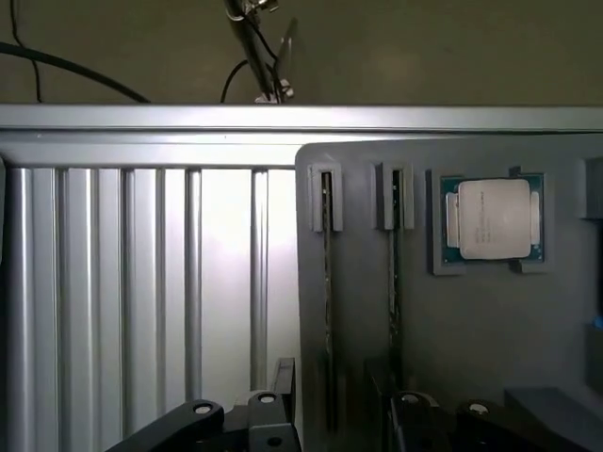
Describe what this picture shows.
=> A dark grey holder with a silver-topped computer chip and thin upright boards in slots sits on a ribbed metal surface, with black gripper parts at the bottom edge and a floor with cables beyond.
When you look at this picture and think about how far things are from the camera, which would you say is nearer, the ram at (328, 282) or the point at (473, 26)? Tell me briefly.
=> The ram at (328, 282), I think.
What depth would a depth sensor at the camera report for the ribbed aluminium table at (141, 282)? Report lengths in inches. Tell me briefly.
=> I'd estimate 8.8 in.
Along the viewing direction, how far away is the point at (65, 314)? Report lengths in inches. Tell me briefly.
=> Close to 8.8 in.
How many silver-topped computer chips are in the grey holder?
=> There is one.
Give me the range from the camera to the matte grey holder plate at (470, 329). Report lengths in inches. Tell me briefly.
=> Roughly 8.2 in.
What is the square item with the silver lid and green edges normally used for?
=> It is a computer processor, used to carry out a computer's instructions.
